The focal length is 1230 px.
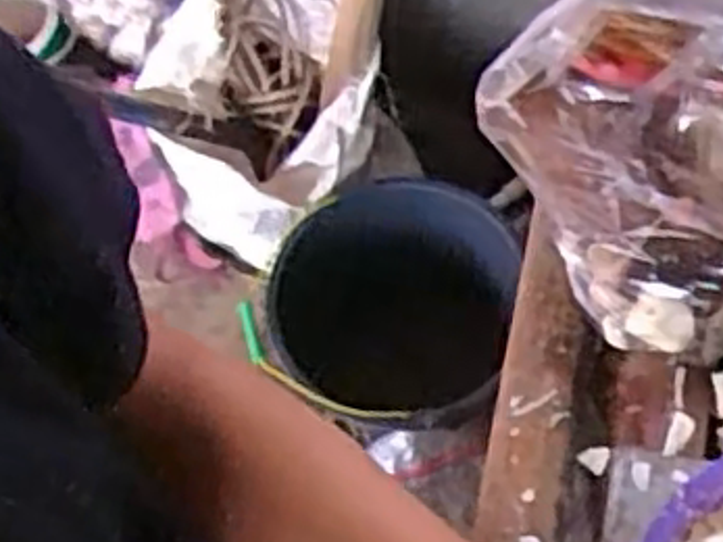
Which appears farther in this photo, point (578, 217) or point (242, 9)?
point (242, 9)

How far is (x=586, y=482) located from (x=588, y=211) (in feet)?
0.502

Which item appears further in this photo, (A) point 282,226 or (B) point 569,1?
(A) point 282,226

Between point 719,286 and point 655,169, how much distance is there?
2.94 inches

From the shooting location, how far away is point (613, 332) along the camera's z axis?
2.277 feet

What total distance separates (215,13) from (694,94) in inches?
35.34

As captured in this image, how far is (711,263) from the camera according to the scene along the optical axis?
67.7 cm

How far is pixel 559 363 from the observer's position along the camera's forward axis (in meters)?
0.705

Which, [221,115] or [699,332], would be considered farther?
[221,115]

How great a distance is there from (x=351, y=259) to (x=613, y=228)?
87.8 cm

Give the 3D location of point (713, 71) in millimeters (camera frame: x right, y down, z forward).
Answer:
(188, -107, 652)

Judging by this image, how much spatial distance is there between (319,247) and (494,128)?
2.833ft

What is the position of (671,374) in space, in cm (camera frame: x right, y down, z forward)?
(17.6, 5.8, 68.4)

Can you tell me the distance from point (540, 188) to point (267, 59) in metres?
0.977

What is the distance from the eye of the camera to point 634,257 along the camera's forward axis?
2.193 feet

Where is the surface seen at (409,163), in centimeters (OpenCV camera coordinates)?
(6.7, -14.8, 170.2)

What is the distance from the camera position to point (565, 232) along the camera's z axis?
2.279 feet

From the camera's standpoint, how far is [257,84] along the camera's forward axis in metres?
1.568

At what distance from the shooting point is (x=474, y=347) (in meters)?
1.529

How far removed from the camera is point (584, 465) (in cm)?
68.7

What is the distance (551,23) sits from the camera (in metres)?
0.675
